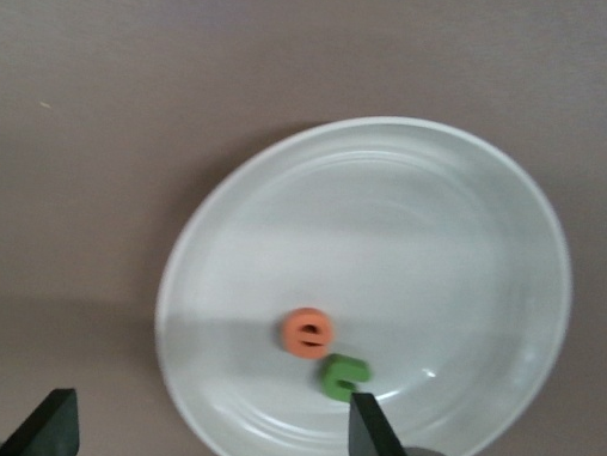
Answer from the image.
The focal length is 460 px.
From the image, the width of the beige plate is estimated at 199 millimetres.
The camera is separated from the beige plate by 227 millimetres.
